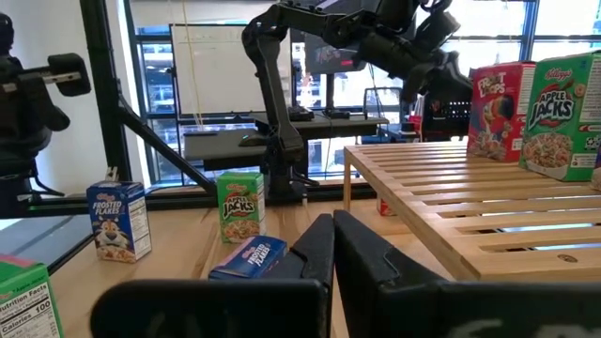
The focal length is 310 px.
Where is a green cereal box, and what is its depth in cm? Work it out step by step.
Location: (240, 195)
Edges: (219, 208), (264, 205)
Apparent span = √((264 − 219)² + (208 − 205)²) = 45 px
True span ≈ 7.9 cm
Distance from the camera = focal length × true span ÷ apparent span = 310 × 7.9 ÷ 45 = 54.4 cm
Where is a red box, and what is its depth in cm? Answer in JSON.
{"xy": [503, 80], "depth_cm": 39.1}
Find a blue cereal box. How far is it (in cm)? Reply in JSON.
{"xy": [259, 253], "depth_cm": 27.1}
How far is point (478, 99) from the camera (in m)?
0.44
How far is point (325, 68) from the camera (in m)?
1.42
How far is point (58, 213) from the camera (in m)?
0.70
